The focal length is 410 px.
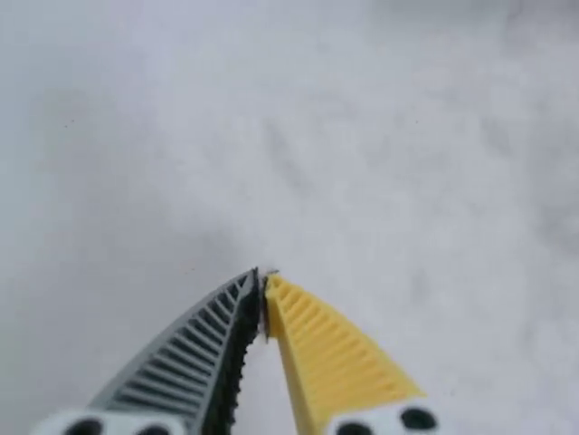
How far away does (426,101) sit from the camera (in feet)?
0.524

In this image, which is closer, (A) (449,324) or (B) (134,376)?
(B) (134,376)

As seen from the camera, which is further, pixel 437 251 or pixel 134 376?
pixel 437 251

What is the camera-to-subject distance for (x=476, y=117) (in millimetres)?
157

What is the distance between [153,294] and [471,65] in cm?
15.8

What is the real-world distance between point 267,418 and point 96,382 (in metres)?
0.075

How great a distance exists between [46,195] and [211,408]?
0.151 m

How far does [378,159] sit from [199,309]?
9.1 centimetres

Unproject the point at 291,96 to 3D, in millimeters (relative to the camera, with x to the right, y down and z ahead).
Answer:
(0, -51, 170)

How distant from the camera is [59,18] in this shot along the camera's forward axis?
0.192 metres

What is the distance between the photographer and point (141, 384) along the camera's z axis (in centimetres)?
8.4

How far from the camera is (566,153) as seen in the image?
0.152 meters

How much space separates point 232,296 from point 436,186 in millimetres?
89

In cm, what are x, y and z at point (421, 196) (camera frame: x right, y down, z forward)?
(5.0, -0.9, 15.7)

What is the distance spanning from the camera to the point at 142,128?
0.181 meters

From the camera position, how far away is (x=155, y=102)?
0.594 feet

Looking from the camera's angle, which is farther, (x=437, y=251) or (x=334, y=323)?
(x=437, y=251)

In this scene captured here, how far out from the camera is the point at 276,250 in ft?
0.541

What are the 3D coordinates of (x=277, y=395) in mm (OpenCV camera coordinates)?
(-6, 69, 160)

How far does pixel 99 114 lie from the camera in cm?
18.6

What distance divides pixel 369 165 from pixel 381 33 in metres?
0.053
